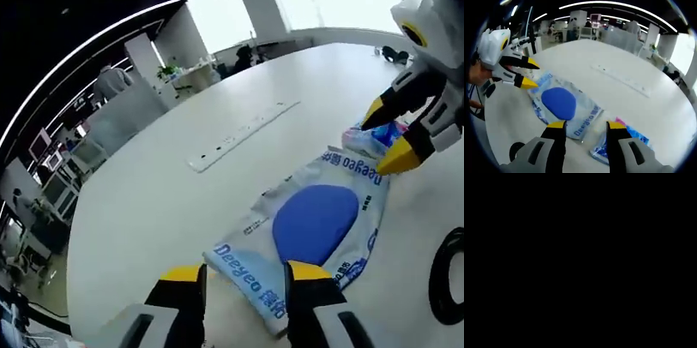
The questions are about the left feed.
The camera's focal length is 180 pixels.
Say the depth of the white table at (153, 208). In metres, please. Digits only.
0.298
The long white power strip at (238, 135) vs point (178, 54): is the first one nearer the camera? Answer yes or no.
Yes.
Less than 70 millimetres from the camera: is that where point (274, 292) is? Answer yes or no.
No.
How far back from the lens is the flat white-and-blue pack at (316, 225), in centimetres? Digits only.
15.9
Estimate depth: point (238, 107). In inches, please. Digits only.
19.2
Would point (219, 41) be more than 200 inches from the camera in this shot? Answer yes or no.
No.
